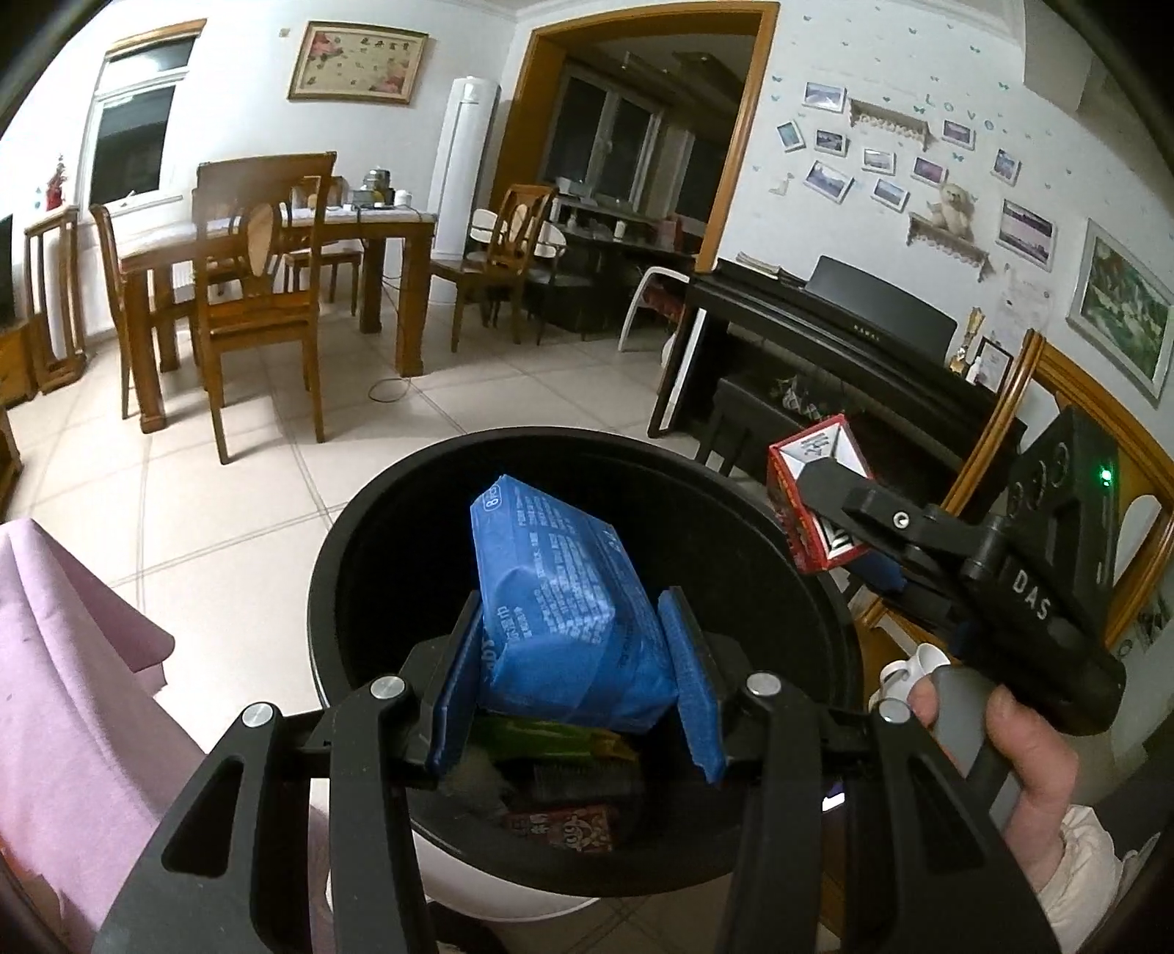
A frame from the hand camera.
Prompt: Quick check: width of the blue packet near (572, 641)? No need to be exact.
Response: Approximately 0.04 m.

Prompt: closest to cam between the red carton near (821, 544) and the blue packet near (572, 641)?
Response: The blue packet.

